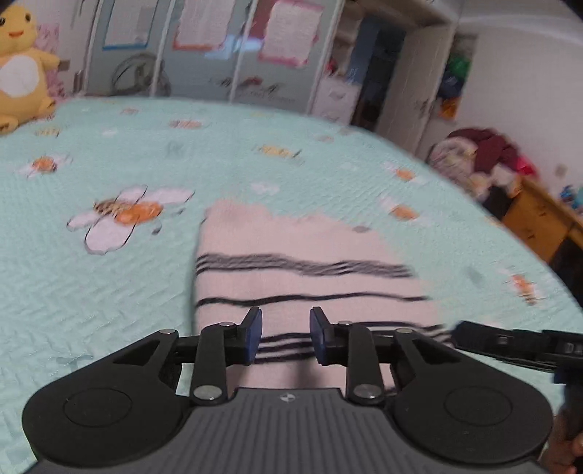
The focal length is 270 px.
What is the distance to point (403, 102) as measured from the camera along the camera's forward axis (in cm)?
252.5

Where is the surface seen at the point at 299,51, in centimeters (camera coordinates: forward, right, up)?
(182.5, 10.4, 163.3)

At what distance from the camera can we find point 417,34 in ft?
6.99

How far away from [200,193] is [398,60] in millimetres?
3459

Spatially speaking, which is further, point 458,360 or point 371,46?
point 371,46

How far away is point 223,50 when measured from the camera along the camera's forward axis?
171.4 cm

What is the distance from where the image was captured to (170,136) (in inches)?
24.51

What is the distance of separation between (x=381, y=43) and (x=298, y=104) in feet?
9.24

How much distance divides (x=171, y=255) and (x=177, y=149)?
1.220 ft

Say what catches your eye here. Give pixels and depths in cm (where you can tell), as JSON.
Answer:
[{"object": "wooden cabinet", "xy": [536, 218]}, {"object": "mint quilted bed", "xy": [109, 310], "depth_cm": 19.7}, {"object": "pink knit garment", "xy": [291, 248], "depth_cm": 25.6}, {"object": "yellow plush toy", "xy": [18, 73]}]

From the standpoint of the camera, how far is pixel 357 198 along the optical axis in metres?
0.54

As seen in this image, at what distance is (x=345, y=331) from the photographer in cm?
10.0

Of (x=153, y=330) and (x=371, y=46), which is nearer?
(x=153, y=330)

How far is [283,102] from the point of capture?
2.09 metres

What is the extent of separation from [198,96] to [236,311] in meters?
2.28

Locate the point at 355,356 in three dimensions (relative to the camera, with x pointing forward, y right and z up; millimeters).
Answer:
(77, 21, -33)

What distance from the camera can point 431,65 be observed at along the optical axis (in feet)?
6.60

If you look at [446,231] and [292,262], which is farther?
[446,231]
